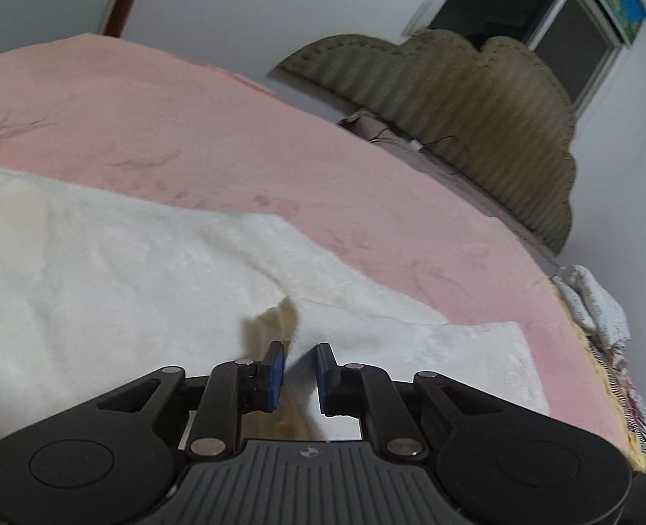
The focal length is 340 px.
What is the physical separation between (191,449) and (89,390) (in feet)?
0.280

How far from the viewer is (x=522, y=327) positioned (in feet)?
1.440

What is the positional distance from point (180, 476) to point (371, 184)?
1.566ft

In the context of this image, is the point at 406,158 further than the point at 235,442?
Yes

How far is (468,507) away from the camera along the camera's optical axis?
4.4cm

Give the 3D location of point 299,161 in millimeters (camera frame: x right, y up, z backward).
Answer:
(-29, 126, -407)

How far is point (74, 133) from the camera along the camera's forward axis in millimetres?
212

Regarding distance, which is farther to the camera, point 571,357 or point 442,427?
point 571,357

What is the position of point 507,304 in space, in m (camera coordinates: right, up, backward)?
(0.286, -0.062, -0.462)

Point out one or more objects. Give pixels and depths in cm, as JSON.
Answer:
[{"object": "pink bed cover", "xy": [222, 141], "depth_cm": 34.0}, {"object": "cream-white pants", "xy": [110, 284], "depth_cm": 14.2}, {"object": "olive padded headboard", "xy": [469, 105], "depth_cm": 134.7}]

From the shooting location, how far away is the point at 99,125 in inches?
9.36

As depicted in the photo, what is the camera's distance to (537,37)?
1.152 meters

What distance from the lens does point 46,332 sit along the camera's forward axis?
109mm

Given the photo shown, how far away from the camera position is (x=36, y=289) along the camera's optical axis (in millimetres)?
116

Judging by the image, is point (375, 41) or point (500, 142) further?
point (500, 142)

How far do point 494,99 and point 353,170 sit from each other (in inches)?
51.60

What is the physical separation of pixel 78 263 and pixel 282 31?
1371 mm

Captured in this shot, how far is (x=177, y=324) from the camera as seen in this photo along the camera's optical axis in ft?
0.502
